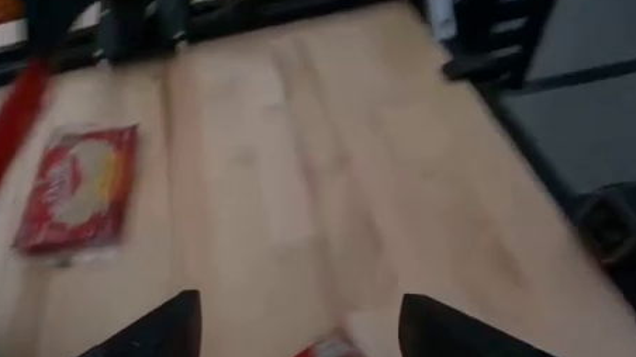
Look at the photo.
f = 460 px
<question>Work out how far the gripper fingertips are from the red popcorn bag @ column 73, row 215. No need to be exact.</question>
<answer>38cm.</answer>
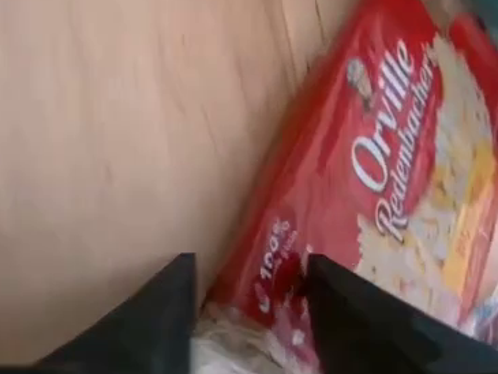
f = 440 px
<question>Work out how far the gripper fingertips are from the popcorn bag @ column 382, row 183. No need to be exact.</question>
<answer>5cm.</answer>
